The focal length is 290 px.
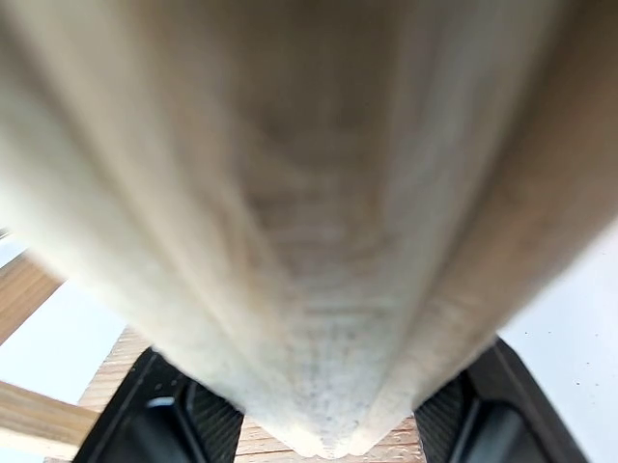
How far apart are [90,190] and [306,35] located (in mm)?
37

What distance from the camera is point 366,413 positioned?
0.07 m

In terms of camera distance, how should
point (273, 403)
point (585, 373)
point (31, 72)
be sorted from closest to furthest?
1. point (31, 72)
2. point (273, 403)
3. point (585, 373)

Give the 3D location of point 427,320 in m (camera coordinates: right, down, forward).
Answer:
(0.019, 0.012, 0.052)

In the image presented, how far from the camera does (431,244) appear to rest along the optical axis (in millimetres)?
44

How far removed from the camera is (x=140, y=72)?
0.119 feet

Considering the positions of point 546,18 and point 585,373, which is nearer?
point 546,18

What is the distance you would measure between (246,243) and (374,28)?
32 mm

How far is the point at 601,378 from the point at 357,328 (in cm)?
24.5

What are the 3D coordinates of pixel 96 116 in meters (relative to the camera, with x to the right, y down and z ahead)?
(-0.029, -0.018, 0.038)

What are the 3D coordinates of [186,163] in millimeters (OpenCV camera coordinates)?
(-18, -12, 41)

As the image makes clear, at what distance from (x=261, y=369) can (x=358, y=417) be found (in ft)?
0.09

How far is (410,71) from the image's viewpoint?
0.04m

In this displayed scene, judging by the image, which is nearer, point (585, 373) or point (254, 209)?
point (254, 209)

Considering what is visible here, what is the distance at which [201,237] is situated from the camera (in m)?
0.04

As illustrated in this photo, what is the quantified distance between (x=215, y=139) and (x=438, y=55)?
0.096 feet

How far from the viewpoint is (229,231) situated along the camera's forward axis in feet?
0.14

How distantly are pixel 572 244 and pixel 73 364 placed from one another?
13.73 inches

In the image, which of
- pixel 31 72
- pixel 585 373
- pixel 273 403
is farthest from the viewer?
pixel 585 373

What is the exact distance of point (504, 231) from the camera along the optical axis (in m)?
0.04

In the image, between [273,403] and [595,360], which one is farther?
[595,360]

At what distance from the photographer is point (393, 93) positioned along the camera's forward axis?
36 mm

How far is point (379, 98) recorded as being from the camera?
1.43 inches
